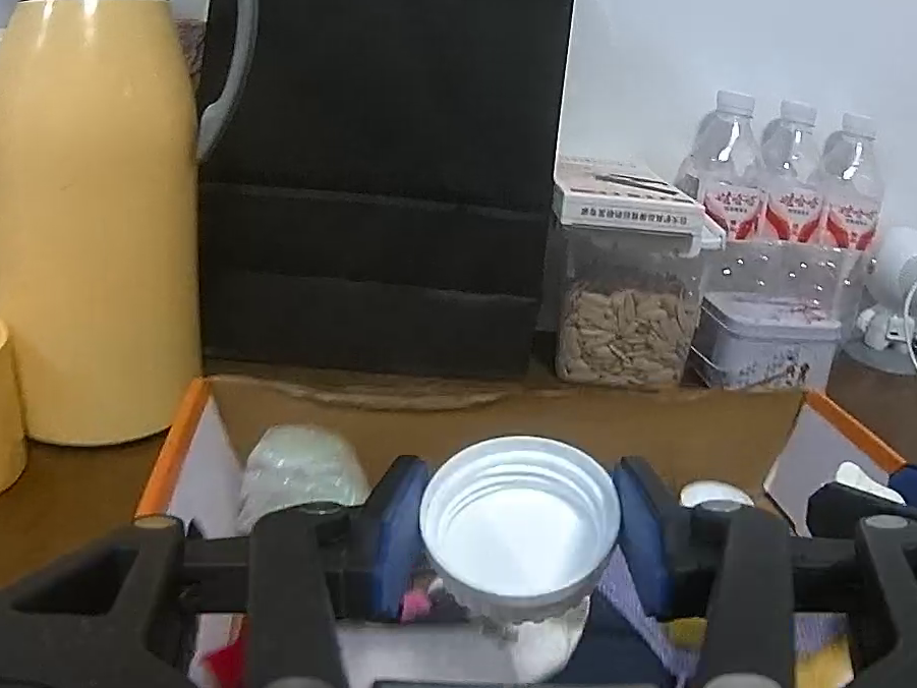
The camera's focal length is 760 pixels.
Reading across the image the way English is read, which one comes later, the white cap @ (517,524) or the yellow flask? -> the white cap
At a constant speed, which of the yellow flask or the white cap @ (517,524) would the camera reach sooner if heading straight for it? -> the white cap
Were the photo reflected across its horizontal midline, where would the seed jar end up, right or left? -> right
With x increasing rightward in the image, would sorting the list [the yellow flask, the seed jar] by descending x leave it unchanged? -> no
